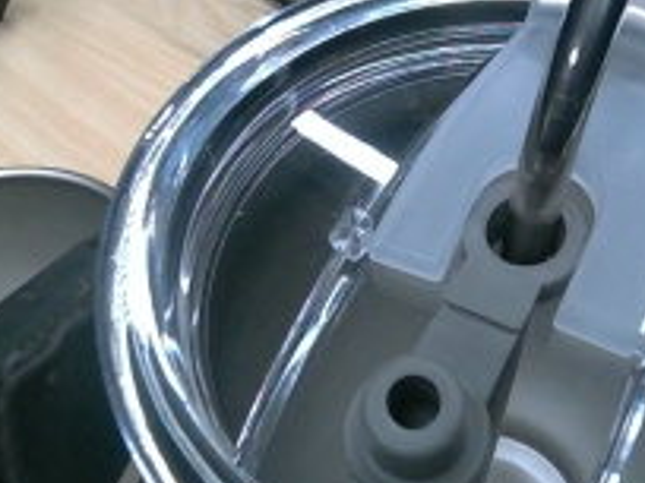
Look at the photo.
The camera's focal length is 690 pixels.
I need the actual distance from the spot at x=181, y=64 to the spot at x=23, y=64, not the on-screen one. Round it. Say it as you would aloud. Eight centimetres
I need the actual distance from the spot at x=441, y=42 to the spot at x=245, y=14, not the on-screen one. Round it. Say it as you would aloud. Twenty-nine centimetres
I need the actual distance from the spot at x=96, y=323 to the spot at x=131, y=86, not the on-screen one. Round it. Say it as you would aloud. Twenty-nine centimetres
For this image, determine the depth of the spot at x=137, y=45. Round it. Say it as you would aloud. Thirty-six centimetres
